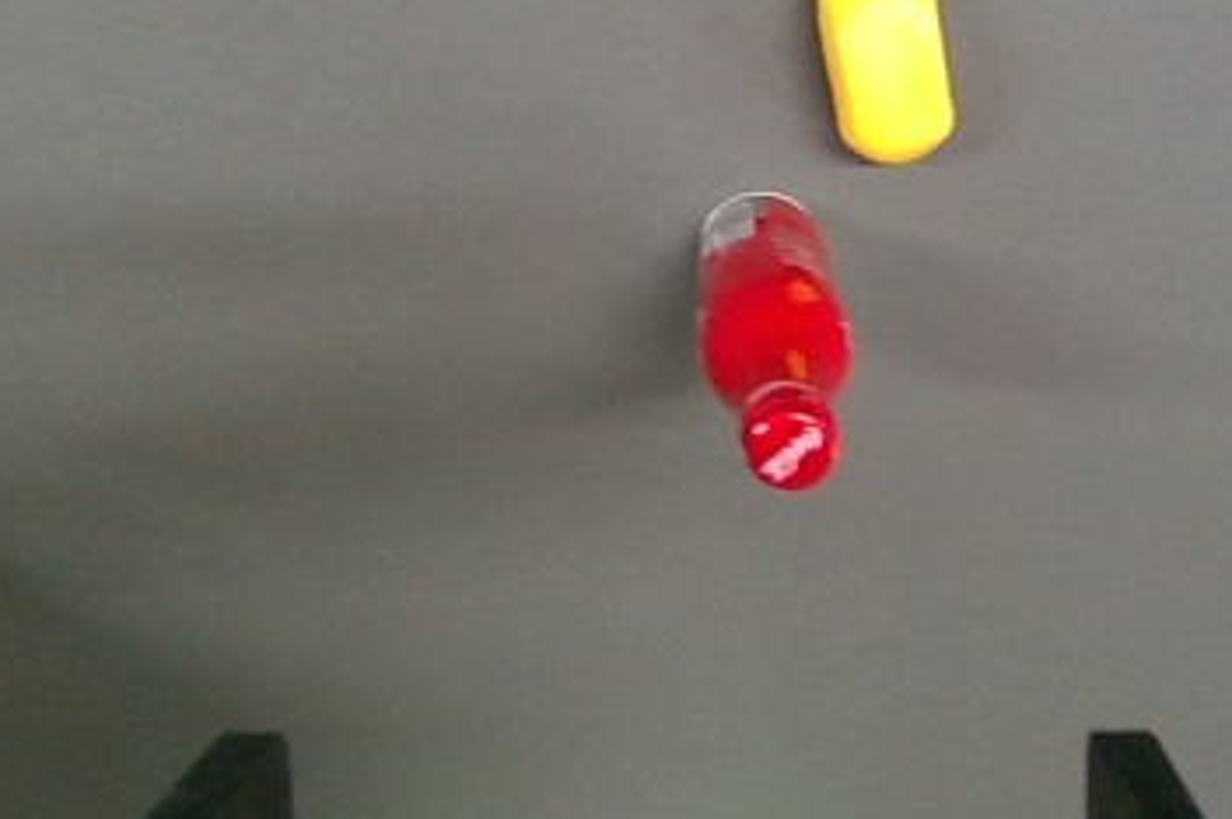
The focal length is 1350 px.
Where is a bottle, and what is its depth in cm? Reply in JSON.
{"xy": [778, 334], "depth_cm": 43.4}
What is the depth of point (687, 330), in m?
0.57
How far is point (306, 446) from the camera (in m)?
0.58
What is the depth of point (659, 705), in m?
0.64
